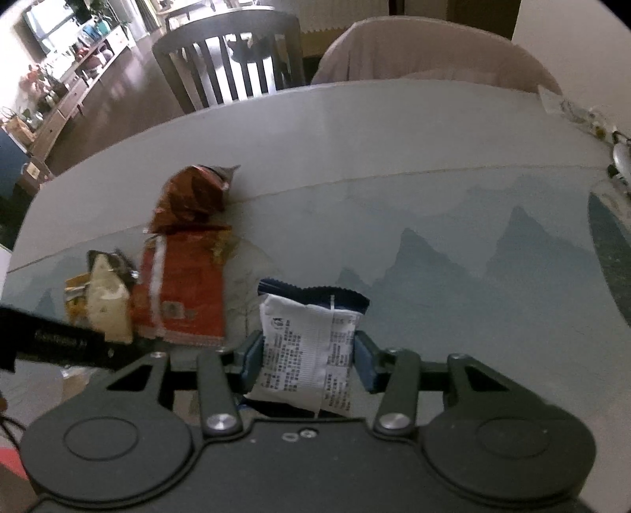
What's the distance from my viewpoint to the white sachet at (306, 347)?
Approx. 13.4cm
I want to know how far the table at (394, 138) is from the camera.
Approx. 29.1cm
How far away does the surface at (296, 120) sit from the point where this was shot?
Approx. 31.8cm
Can you tell if the surface at (445, 190) is more than 10cm away from the camera?
Yep
Determine whether the surface at (375, 221) or the surface at (463, 79) is closer to the camera.
The surface at (375, 221)
depth from camera for the surface at (114, 107)
Approx. 185.5cm
